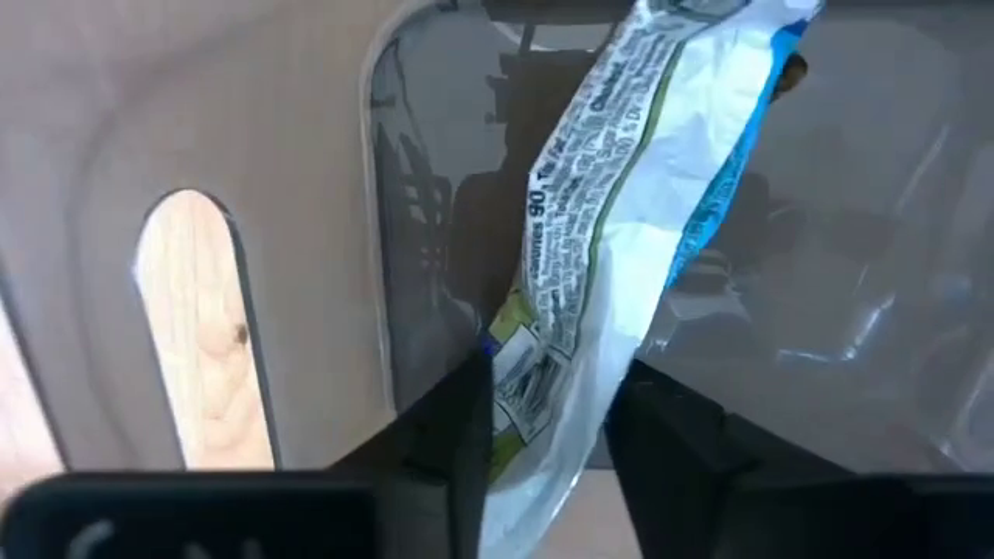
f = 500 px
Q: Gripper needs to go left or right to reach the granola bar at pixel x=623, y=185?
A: right
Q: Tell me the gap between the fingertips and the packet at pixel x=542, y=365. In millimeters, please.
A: around 11 mm
